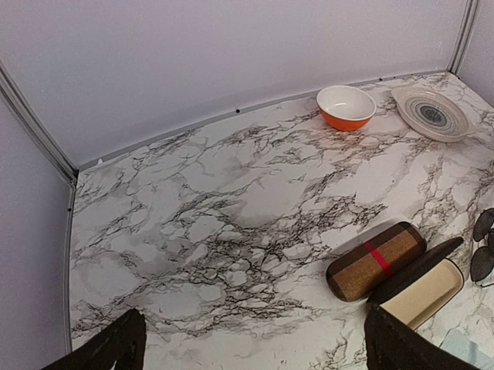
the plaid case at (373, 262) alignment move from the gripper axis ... 15.1 cm to the right; 11.8 cm down
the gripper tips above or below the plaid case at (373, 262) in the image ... below
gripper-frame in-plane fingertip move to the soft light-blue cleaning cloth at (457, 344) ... 28.1 cm to the right; 20.4 cm down
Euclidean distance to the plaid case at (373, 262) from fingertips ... 25.6 cm
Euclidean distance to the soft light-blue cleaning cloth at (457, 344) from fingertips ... 35.3 cm
